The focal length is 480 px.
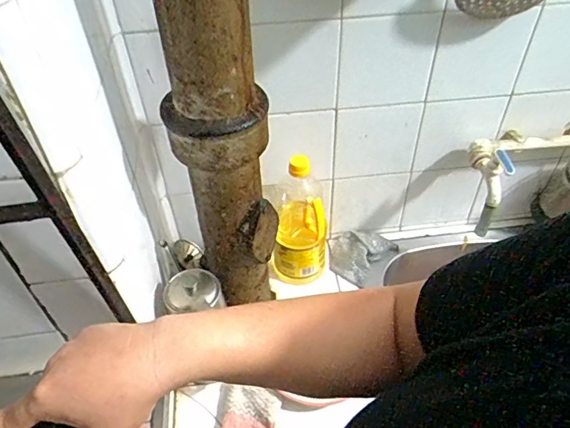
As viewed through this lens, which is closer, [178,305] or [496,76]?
[178,305]

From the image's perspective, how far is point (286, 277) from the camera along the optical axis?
98.0cm

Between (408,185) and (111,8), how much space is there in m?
0.609

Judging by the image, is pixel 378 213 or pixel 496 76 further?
pixel 378 213

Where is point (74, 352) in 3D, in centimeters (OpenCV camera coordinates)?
(-15.1, 10.0, 35.2)

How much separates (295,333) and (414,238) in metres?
0.735

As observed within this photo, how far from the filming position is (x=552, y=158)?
92.9 centimetres

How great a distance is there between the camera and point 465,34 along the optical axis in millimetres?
716

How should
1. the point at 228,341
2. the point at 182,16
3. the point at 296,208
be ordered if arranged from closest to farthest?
the point at 228,341 → the point at 182,16 → the point at 296,208

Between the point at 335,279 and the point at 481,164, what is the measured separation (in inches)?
14.22

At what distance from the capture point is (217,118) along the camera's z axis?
0.579 meters

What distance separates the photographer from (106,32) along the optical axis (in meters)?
0.677

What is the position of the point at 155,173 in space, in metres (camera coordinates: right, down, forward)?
(-0.230, -0.071, 0.874)

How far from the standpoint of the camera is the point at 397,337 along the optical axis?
38.2 centimetres

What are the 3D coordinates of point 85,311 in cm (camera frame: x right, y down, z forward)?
(-25.5, 12.5, 62.6)

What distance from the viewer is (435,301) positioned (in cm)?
35.4

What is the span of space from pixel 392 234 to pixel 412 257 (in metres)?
0.075

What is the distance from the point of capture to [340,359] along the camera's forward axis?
368 millimetres

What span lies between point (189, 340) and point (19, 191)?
0.253 m

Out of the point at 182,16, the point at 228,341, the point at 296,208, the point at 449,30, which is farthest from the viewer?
the point at 296,208

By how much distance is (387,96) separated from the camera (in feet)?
2.766

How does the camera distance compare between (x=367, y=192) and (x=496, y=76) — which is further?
(x=367, y=192)

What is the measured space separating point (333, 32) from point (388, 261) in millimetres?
488
